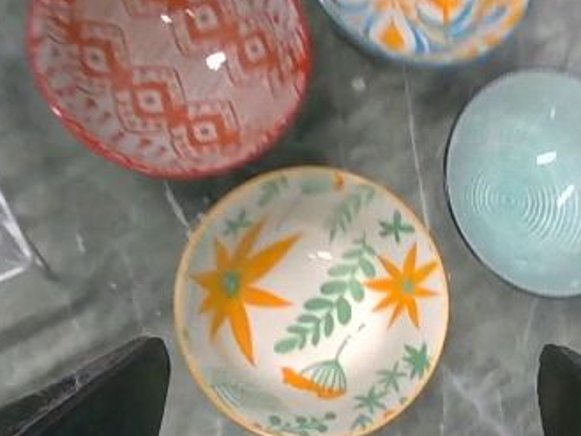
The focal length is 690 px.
**On which side of the gripper's jaws does the plain teal bowl @ [548, 173] appear in the photo, left or right?**
Right

**Relative to the plain teal bowl @ [548, 173], is the flowered bowl @ [309, 288] on the left or the right in the image?**
Left

**On the screen, which way vertically is the plain teal bowl @ [548, 173] from the red patterned bowl @ [172, 48]? Up or down?**
Down

